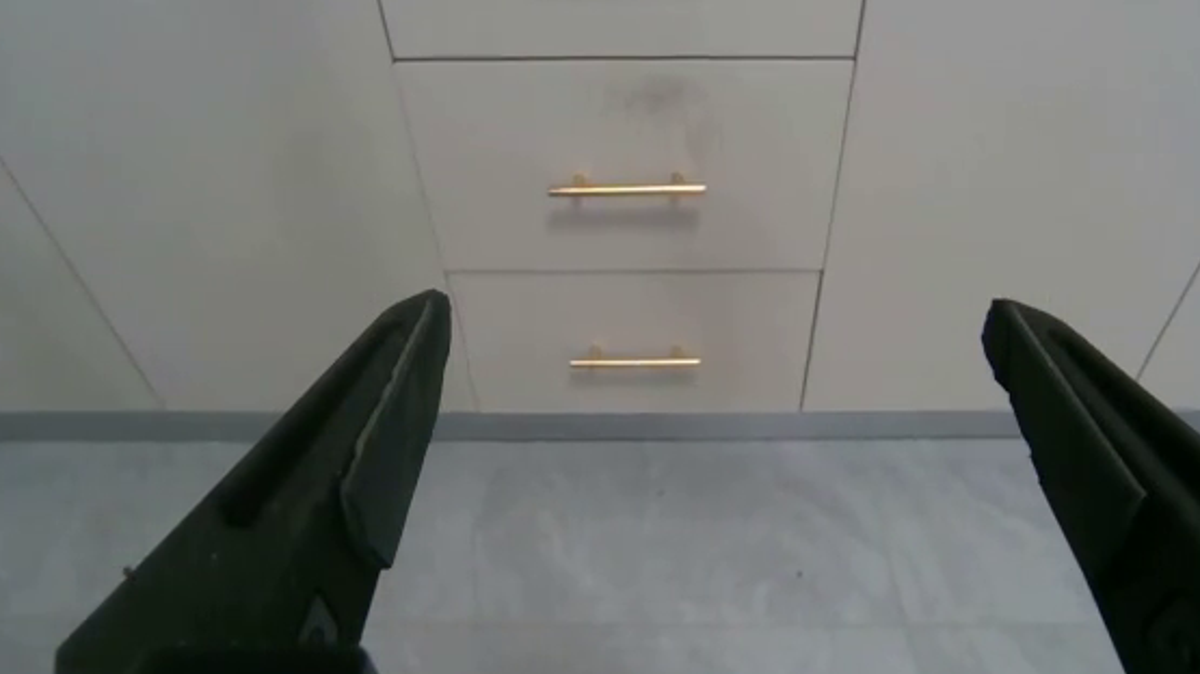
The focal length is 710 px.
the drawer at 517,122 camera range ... 63 cm
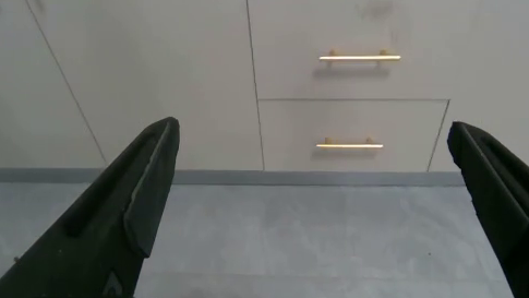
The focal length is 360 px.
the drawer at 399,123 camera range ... 76 cm
